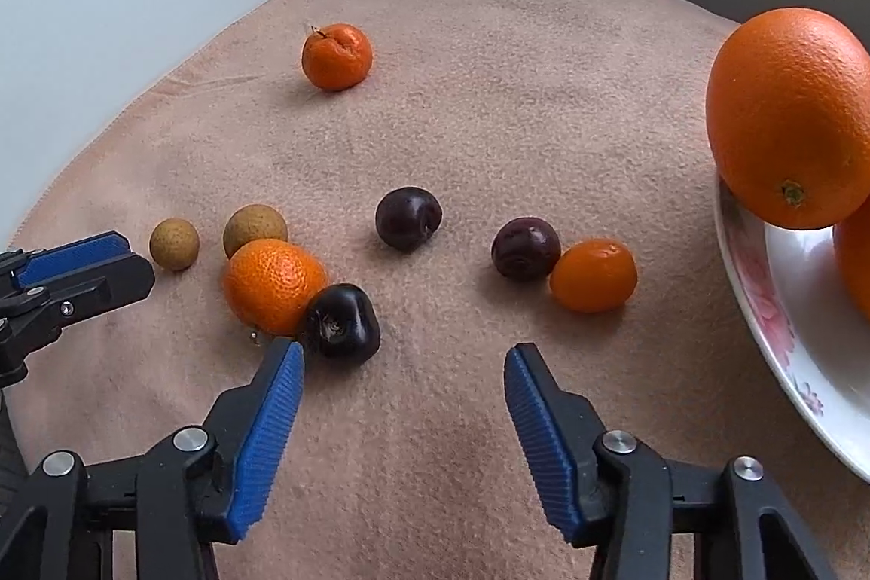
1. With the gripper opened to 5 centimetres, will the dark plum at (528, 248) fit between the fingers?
Yes
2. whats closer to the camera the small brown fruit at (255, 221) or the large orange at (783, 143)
large orange
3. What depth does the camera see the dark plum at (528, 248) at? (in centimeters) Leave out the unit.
15.0
